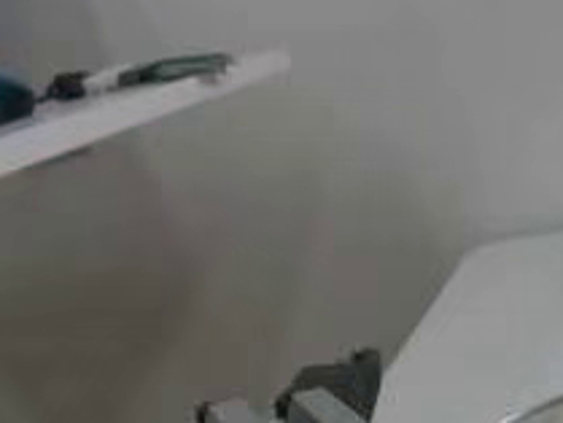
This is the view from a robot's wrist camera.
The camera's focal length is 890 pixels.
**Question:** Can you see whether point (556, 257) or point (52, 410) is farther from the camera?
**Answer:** Point (52, 410)

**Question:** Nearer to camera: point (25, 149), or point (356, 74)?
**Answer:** Point (25, 149)

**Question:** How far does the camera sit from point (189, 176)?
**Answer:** 0.901 meters

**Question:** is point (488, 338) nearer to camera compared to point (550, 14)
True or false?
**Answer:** True

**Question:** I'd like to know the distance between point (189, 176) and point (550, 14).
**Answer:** 0.386 meters

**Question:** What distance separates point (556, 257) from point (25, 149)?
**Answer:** 0.386 meters

